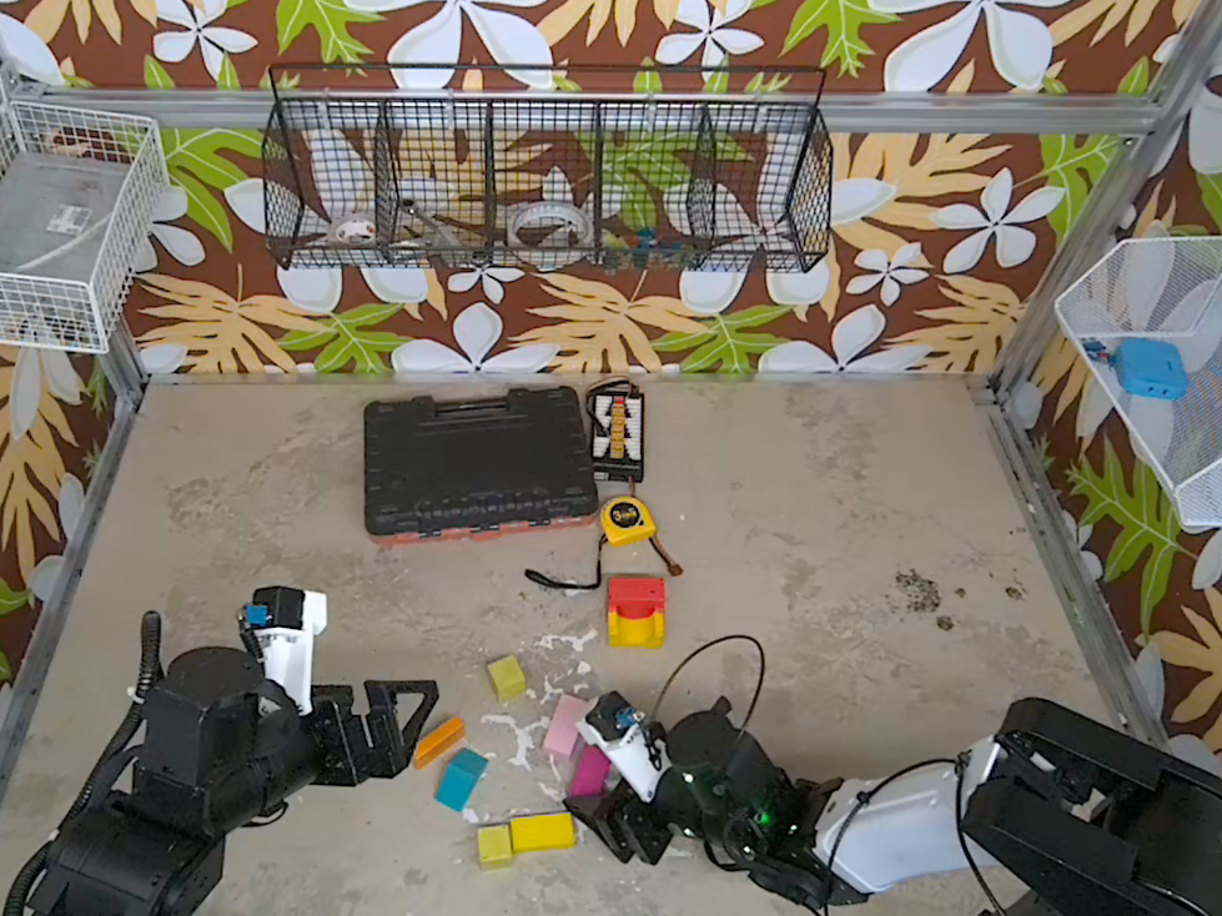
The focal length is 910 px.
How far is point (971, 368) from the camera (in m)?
1.27
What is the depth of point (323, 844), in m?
0.85
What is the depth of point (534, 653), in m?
0.98
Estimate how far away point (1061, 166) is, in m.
1.02
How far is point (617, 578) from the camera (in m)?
1.02
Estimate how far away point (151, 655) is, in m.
0.55
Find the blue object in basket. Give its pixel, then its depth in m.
(1148, 365), 0.877 m
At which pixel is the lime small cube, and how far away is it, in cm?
(496, 844), 83.5 cm
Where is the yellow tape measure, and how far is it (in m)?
(627, 519), 1.049 m
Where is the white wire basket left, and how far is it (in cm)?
(28, 221), 87.3 cm
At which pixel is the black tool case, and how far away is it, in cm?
(518, 463), 108.8 cm
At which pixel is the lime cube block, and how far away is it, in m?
(506, 674), 0.935 m
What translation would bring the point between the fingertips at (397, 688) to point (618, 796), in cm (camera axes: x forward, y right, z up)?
4.8, 18.4, -10.5
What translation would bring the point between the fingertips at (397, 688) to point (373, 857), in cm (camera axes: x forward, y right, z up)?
11.0, -3.7, -18.4
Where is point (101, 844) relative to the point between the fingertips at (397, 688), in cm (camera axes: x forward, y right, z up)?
-22.1, -13.8, -3.6
